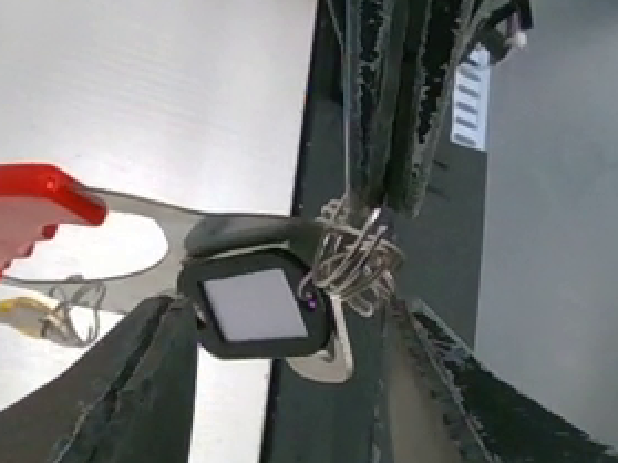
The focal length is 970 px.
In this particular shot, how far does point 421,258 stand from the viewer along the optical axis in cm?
55.5

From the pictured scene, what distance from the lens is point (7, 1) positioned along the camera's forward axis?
44.3 cm

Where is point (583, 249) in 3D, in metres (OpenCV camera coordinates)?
(0.180, 0.011, 0.631)

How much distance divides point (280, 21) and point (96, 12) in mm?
106

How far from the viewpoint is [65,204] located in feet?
0.606

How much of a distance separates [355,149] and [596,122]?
544 mm

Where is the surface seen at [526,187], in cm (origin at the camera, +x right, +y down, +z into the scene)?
(13.7, -2.8, 61.0)

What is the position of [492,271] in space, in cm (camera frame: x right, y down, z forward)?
(11.1, 2.4, 58.5)

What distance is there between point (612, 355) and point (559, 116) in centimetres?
16.1

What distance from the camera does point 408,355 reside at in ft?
0.387

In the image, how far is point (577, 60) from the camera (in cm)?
65.3

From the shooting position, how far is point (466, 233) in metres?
0.576

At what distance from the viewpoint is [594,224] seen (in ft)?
2.099

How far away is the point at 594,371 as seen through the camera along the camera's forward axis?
621 millimetres

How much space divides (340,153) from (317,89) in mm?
38

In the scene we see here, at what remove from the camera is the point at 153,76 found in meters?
0.478

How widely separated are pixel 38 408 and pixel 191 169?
1.277ft
